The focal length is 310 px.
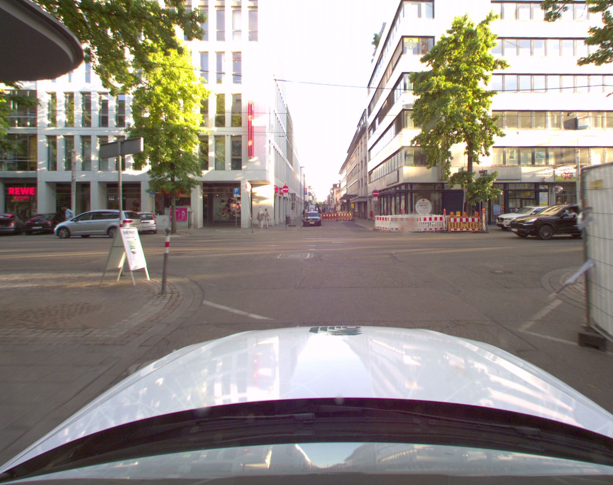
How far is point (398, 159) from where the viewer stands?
27.4 metres

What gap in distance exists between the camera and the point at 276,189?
30547 millimetres

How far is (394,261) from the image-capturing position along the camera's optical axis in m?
9.43

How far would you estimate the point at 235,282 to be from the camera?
7.10m

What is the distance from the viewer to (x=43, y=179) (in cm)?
2625

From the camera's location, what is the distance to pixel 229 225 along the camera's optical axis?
2965 centimetres

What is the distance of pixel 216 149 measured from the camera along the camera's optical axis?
2587cm

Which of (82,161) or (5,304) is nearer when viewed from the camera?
(5,304)

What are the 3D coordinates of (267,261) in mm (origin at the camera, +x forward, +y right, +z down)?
(9954, -1160, 536)

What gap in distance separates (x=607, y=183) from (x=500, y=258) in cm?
737

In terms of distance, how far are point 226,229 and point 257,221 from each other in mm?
3801

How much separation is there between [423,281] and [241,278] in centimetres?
408

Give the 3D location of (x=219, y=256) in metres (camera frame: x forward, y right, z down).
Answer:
(11.24, -2.97, 0.44)

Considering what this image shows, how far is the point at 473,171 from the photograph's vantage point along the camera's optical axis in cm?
2106

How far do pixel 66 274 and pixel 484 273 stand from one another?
10515mm

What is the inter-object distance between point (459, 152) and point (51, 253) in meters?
26.4

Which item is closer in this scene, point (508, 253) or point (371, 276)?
point (371, 276)

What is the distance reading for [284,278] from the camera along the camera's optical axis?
7.46m

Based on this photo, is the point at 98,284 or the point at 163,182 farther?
the point at 163,182

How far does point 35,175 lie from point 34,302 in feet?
90.2

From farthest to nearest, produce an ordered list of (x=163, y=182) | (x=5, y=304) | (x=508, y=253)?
(x=163, y=182) > (x=508, y=253) > (x=5, y=304)

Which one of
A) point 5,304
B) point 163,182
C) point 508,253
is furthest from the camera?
point 163,182

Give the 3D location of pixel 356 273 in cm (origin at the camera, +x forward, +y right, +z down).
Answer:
(768, 125, 72)
